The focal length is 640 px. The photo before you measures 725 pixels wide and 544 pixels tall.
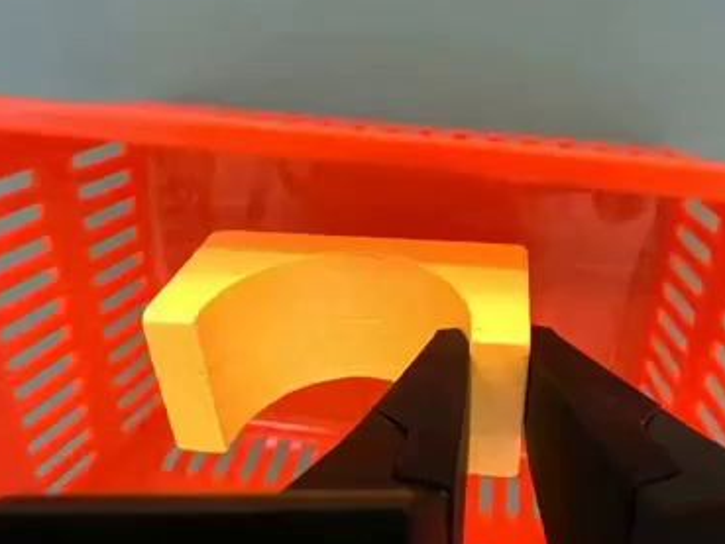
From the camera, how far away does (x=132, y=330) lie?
0.171 metres

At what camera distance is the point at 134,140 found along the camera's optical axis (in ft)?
0.332

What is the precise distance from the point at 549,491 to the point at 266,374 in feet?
0.193

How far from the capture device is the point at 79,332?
0.155 metres

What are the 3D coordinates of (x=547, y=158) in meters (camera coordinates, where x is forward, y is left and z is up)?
(0.086, -0.025, 0.016)

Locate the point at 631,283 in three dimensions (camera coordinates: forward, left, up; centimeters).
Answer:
(14.5, -6.4, -0.3)

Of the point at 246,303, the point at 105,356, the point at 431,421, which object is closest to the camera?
the point at 431,421

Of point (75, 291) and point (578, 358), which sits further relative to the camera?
point (75, 291)

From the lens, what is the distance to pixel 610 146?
0.444ft

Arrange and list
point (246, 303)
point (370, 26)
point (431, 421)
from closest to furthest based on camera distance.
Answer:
point (431, 421)
point (246, 303)
point (370, 26)

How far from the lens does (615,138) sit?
0.135 metres

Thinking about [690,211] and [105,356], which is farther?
[105,356]

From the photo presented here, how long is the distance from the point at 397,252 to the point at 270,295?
24 mm

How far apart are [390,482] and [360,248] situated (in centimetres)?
6.4

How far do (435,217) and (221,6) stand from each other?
0.217 ft

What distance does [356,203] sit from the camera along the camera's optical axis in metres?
0.155

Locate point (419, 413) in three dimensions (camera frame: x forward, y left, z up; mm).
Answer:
(75, -7, -16)

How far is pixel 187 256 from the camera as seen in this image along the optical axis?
170 millimetres

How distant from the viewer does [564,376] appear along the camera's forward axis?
83 mm

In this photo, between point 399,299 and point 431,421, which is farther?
point 399,299

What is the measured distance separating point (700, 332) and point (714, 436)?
2.1cm

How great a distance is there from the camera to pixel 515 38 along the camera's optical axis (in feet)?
0.430
